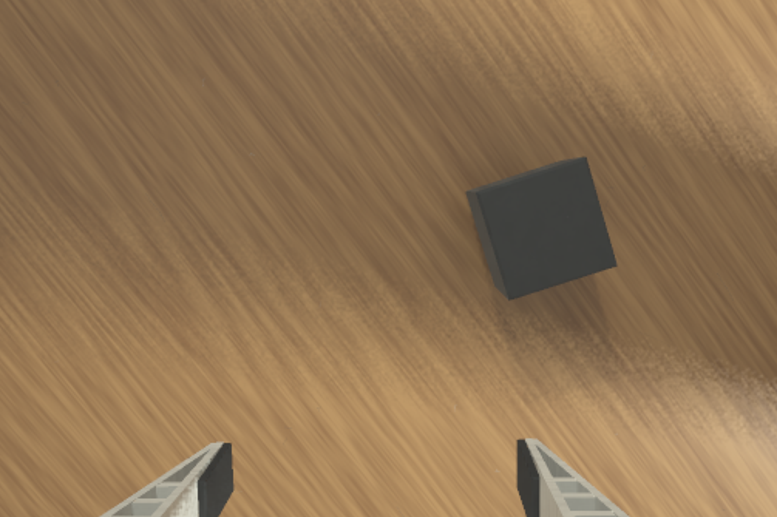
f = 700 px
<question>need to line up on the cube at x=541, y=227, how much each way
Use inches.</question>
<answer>Right by 2.1 inches and up by 1.8 inches</answer>
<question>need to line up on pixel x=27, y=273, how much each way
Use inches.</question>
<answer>Left by 5.9 inches and up by 1.0 inches</answer>
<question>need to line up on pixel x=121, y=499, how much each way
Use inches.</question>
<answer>Left by 4.6 inches and down by 2.9 inches</answer>
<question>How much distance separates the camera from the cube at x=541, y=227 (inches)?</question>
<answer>9.8 inches</answer>
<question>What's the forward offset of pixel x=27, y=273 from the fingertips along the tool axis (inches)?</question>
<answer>5.2 inches</answer>
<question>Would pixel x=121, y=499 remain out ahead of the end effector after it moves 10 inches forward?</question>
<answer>No</answer>
